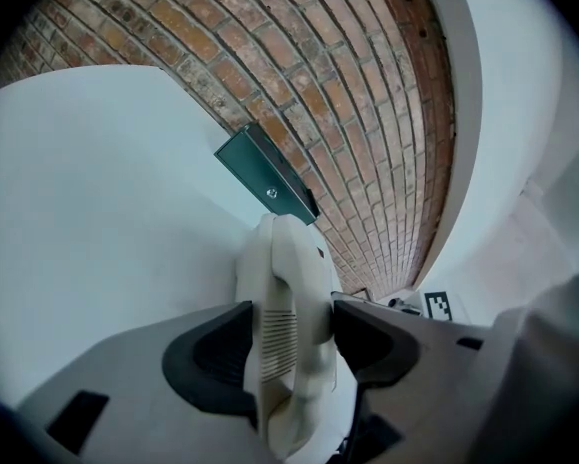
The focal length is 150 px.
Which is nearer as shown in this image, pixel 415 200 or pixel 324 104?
pixel 324 104

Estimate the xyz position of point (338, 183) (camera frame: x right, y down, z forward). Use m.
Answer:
(0.166, -0.165, 0.485)

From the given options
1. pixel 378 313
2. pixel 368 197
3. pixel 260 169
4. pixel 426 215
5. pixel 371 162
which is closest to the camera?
pixel 378 313

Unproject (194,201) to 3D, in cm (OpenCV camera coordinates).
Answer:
(-11.1, -3.5, 16.0)

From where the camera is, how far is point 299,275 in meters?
0.089

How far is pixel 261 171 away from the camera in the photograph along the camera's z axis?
0.257 meters

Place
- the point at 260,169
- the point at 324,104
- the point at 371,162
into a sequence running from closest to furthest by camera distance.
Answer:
the point at 260,169
the point at 324,104
the point at 371,162

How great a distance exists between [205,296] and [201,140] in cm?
25.0

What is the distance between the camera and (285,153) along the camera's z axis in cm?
38.7

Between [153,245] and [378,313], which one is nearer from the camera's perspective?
[378,313]

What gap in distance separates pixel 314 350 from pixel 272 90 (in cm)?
43.8

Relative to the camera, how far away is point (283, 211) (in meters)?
0.320

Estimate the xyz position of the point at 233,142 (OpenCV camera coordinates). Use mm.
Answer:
(-92, -146, 218)

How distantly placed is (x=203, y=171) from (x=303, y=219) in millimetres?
222

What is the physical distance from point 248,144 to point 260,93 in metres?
0.177

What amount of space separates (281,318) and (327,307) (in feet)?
0.102

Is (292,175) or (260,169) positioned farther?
(292,175)

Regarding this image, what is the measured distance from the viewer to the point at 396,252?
99.1 centimetres

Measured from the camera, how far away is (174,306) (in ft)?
0.312

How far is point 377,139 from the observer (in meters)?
0.377

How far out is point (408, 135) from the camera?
0.367 meters

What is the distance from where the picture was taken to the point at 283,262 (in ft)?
0.313

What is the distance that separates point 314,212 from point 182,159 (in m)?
0.280
